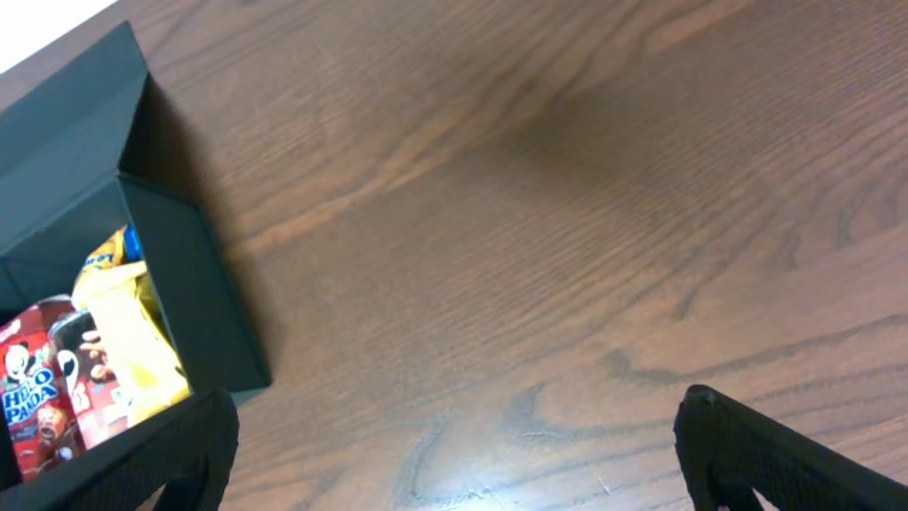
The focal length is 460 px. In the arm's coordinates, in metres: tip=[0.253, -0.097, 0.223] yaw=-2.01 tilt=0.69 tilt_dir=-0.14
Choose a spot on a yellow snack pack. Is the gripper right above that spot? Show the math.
Yellow snack pack: pixel (115, 293)
Spot straight below the gripper: (530, 378)
Gap right in the image ≈ -0.280 m
Gap up in the image ≈ 0.054 m
Image right, in the arm's axes = (cos(yaw), sin(yaw)) = (cos(-2.01), sin(-2.01)) = (-0.425, -0.905)
Image up, in the arm's axes = (-sin(yaw), cos(yaw)) = (0.905, -0.425)
Move = gap right · image right + gap up · image up = -0.280 · (-0.425, -0.905) + 0.054 · (0.905, -0.425) = (0.168, 0.230) m
Goal = tip + move = (0.253, -0.097) + (0.168, 0.230) = (0.421, 0.133) m
Distance to move = √(0.168² + 0.230²) = 0.285 m
Lined up (within 0.02 m)? 0.285 ≥ 0.02, so no
